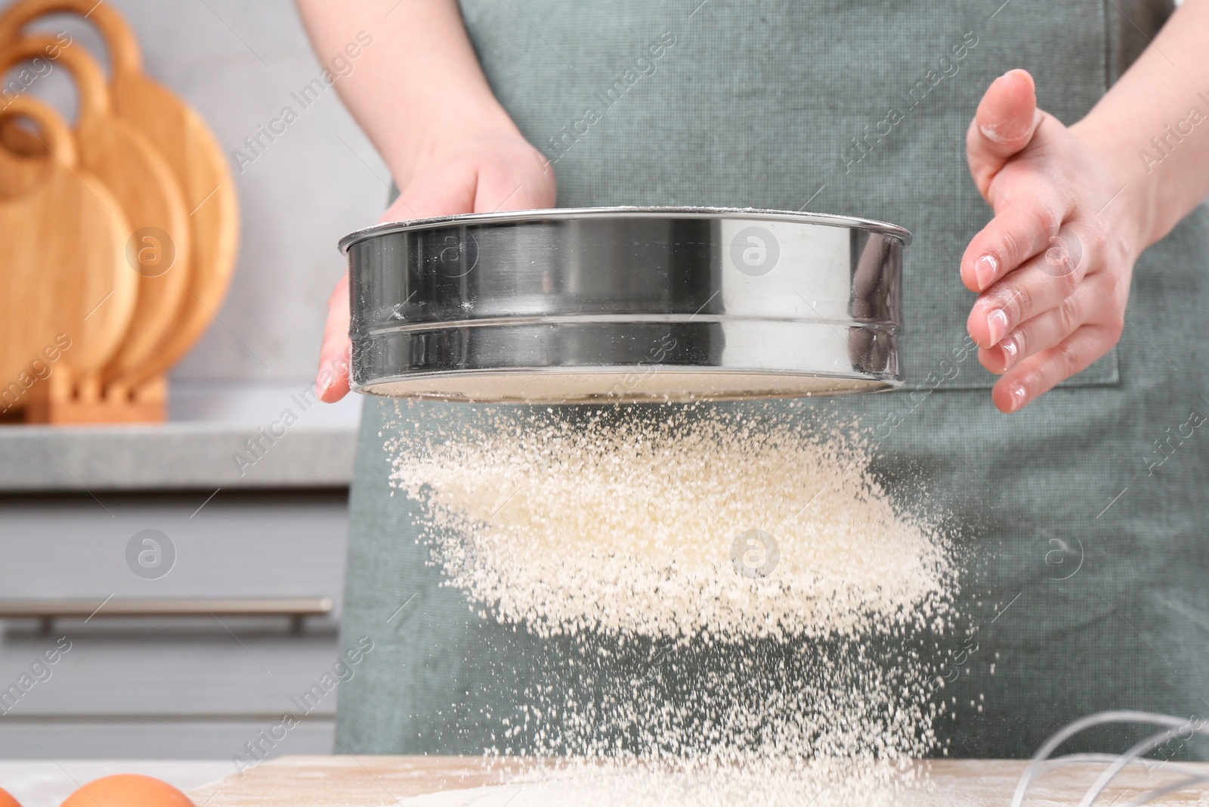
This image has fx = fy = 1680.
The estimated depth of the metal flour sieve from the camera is 0.61 meters.
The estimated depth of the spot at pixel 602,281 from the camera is 0.61 meters.
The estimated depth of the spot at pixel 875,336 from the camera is 0.65 meters.
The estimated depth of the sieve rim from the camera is 0.61 meters.
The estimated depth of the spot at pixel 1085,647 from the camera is 0.87 meters.
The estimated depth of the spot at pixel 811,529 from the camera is 0.83 meters.
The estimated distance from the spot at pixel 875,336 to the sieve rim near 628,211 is 0.11 meters.
